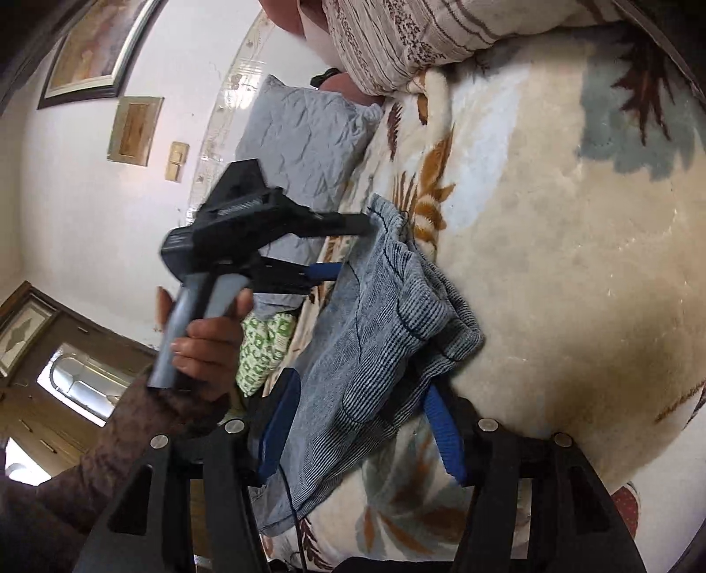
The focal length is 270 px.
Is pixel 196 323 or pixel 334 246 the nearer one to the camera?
pixel 196 323

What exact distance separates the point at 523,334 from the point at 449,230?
0.070 meters

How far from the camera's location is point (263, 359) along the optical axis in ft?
2.629

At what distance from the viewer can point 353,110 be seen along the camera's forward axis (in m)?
0.512

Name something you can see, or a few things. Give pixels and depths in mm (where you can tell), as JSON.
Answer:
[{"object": "grey pillow", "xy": [305, 146], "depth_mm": 554}, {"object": "blanket", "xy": [574, 265], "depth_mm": 65}, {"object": "pants", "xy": [375, 331]}, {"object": "green-patterned cloth", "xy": [265, 348], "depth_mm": 776}]

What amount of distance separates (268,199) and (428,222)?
10.8cm

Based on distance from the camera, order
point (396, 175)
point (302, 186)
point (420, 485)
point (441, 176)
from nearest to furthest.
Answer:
point (420, 485) → point (441, 176) → point (396, 175) → point (302, 186)

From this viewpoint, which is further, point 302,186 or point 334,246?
point 302,186

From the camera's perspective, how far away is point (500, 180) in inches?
3.89

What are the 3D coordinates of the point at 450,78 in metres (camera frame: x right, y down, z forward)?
(0.077, -0.186, 0.159)

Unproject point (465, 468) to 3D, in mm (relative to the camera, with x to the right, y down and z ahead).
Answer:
(31, 47, 62)

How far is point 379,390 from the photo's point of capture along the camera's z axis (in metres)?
0.110

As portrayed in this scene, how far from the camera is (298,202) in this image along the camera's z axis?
610mm

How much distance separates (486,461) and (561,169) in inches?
3.95

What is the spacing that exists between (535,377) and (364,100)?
2.259ft

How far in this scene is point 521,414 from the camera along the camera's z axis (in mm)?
74

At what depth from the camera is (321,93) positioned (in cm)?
52.2

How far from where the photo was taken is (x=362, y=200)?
0.421 meters
